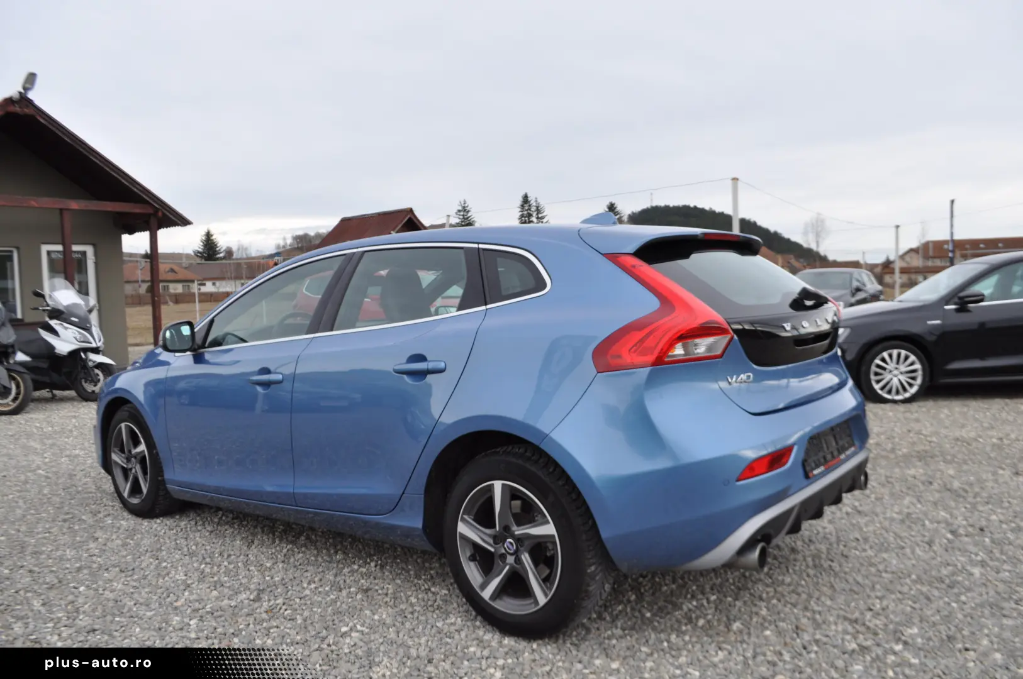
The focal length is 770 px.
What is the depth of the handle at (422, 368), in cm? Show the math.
Opposite edges: (393, 371), (446, 366)
True span ≈ 19.1 cm
Apparent span = sqrt((446 - 393)^2 + (371 - 366)^2) = 53 px
Depth = focal length * true span / apparent span = 770 * 19.1 / 53 = 277.5 cm
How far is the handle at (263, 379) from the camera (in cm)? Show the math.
Opposite edges: (249, 382), (283, 377)
True span ≈ 14.8 cm
Apparent span = sqrt((283 - 249)^2 + (382 - 377)^2) = 34 px
Depth = focal length * true span / apparent span = 770 * 14.8 / 34 = 335.2 cm
